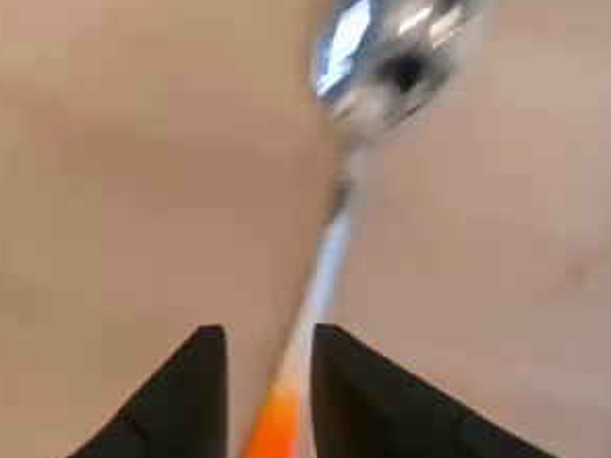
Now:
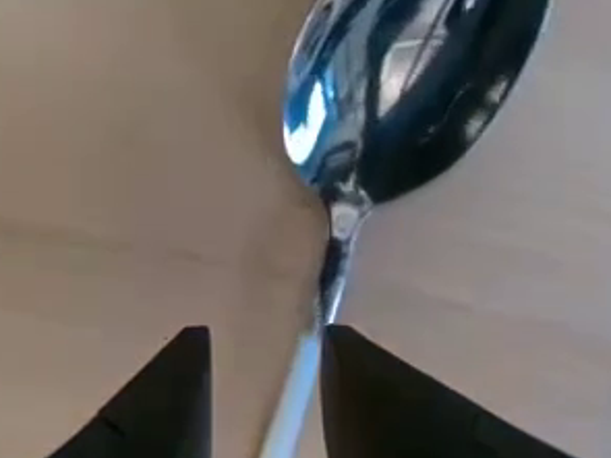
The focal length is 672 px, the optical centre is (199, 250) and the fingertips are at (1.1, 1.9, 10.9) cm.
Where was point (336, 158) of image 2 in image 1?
[346, 107]
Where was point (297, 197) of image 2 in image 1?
[321, 130]
